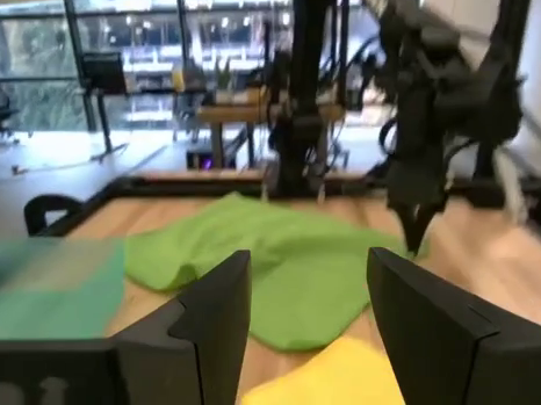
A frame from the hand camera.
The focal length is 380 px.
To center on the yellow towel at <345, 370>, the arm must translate right.
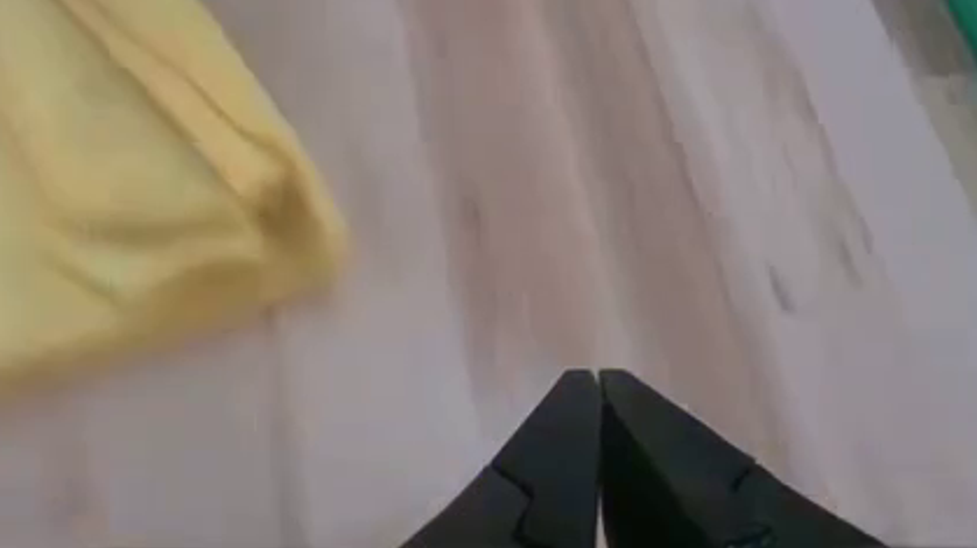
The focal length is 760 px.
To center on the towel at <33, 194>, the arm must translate left.
